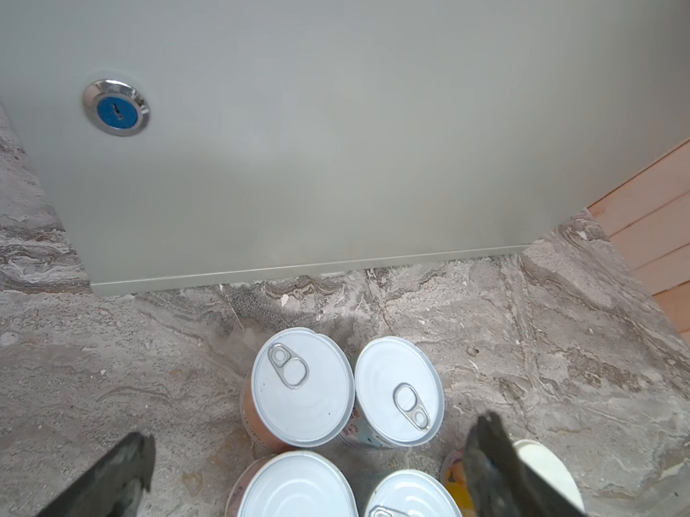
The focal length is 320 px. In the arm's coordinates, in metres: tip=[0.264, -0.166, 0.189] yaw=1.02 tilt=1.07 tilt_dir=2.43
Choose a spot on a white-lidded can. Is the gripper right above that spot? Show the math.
White-lidded can: pixel (397, 413)
Going straight down, the gripper lands at: (233, 474)
Error right in the picture ≈ 0.108 m
Error up in the picture ≈ 0.032 m
Picture right, in the arm's axes = (cos(yaw), sin(yaw)) = (cos(1.02), sin(1.02)) = (0.523, 0.852)
Picture up, in the arm's axes = (-sin(yaw), cos(yaw)) = (-0.852, 0.523)
Move = error right × picture right + error up × picture up = 0.108 × (0.523, 0.852) + 0.032 × (-0.852, 0.523) = (0.029, 0.109) m
Goal = tip + move = (0.264, -0.166) + (0.029, 0.109) = (0.293, -0.057) m
Distance to move = √(0.029² + 0.109²) = 0.113 m
Lined up (within 0.02 m)? 0.113 ≥ 0.02, so no
